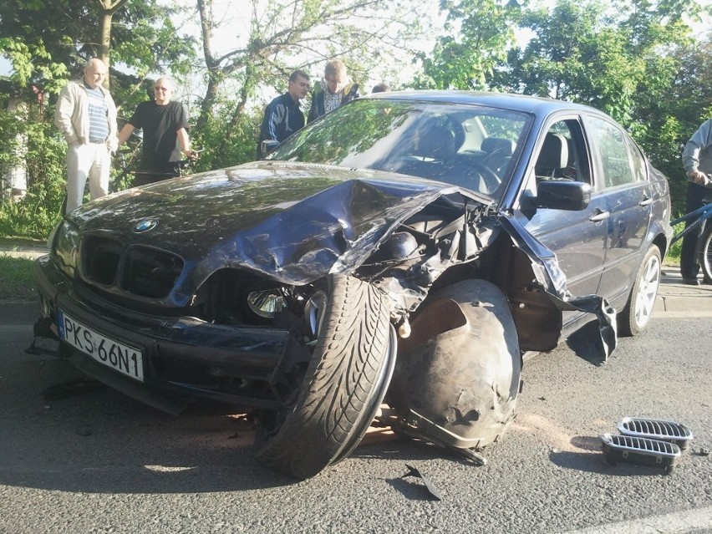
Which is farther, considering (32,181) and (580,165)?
(32,181)

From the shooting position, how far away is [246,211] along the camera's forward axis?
337 cm

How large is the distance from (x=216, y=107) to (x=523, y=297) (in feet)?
25.1

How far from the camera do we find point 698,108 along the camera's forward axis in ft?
61.7

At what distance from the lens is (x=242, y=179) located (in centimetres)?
403

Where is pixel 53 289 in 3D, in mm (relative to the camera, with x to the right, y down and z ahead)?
(-1452, 108, 3623)

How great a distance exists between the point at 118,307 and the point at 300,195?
0.94 m

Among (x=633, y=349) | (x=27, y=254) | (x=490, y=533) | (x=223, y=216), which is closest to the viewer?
(x=490, y=533)

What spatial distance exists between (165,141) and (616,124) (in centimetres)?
445

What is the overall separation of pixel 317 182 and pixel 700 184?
6.67m

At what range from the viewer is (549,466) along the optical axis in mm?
3457

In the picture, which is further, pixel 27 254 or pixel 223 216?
pixel 27 254

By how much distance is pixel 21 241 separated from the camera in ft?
27.1

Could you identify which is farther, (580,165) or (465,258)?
(580,165)

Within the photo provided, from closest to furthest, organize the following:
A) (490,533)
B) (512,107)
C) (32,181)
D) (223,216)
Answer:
(490,533)
(223,216)
(512,107)
(32,181)

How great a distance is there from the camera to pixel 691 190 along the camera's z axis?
30.4ft

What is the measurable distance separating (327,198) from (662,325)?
461 cm

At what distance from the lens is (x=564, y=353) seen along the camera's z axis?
18.2 feet

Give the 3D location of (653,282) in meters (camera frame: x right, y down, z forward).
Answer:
(2.52, 0.13, 6.41)

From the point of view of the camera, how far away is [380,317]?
115 inches

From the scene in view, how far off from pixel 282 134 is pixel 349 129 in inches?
107

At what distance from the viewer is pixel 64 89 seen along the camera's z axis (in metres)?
7.30

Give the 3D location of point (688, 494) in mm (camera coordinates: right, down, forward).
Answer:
(1430, 979, 3256)
